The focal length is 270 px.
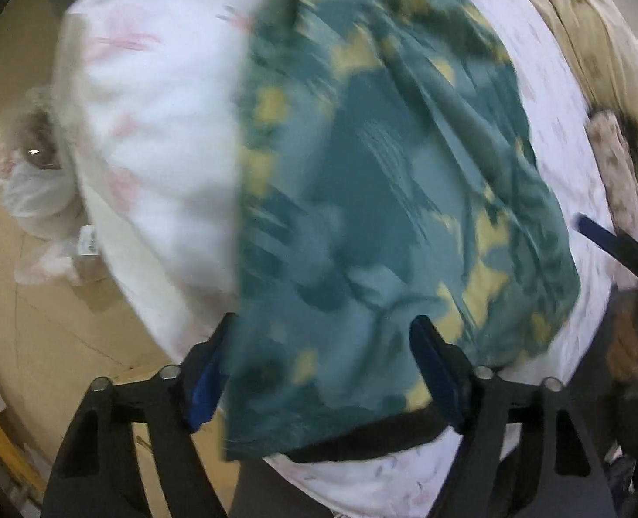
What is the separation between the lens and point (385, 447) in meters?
0.137

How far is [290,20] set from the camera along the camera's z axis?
94mm

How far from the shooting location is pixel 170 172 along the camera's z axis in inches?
3.86

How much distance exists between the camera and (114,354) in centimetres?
54.9

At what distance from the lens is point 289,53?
0.097 meters

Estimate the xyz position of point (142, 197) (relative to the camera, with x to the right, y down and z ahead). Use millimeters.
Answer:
(-76, -26, 95)

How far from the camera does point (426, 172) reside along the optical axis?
0.139 meters

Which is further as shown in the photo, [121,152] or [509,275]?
[509,275]

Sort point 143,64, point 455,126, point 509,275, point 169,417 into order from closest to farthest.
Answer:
point 169,417 → point 143,64 → point 455,126 → point 509,275

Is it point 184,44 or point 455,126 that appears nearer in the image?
point 184,44

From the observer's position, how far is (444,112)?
13.3 centimetres

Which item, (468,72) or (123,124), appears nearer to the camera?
(123,124)

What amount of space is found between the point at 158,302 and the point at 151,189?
5.0 centimetres

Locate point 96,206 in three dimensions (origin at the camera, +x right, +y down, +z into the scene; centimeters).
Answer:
(-10.5, -2.3, 9.2)

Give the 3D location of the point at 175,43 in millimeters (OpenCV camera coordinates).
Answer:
(-77, -112, 91)

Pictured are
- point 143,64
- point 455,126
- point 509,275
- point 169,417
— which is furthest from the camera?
point 509,275

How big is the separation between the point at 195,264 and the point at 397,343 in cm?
10.3

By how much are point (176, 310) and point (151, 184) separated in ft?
0.187

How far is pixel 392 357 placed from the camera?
127mm

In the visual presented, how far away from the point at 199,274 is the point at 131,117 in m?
0.080

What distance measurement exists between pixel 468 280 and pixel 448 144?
0.087 m

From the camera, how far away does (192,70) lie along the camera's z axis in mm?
97

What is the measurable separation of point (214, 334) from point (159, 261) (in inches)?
1.76
